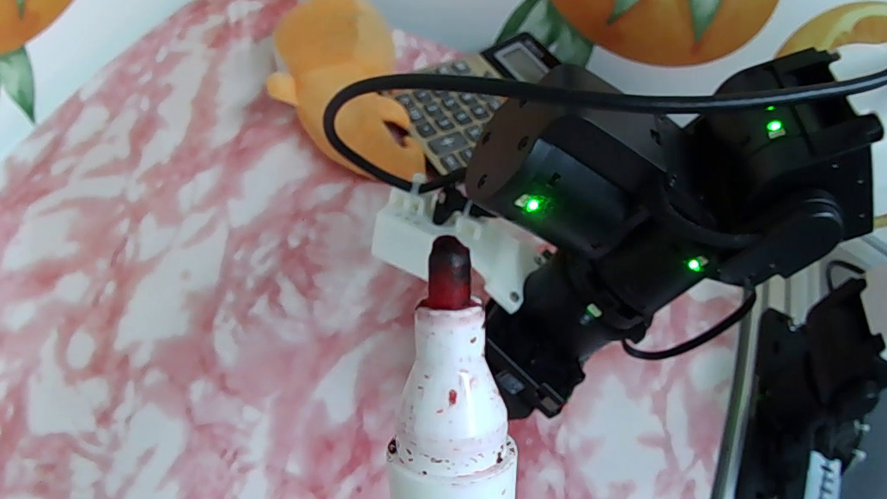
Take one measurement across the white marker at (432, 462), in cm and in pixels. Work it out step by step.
Actual size ≈ 1.4 cm
Edges: (387, 462), (516, 462)
Apparent size = 516 − 387 = 129 px
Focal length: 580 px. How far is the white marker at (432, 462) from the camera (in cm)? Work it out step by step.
Depth = focal length × actual size / apparent size = 580 × 1.4 / 129 = 6.3 cm
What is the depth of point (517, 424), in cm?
39.0
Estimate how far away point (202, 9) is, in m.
0.607
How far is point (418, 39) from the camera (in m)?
0.632
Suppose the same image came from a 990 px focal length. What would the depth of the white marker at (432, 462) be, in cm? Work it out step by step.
Depth = focal length × actual size / apparent size = 990 × 1.4 / 129 = 10.7 cm
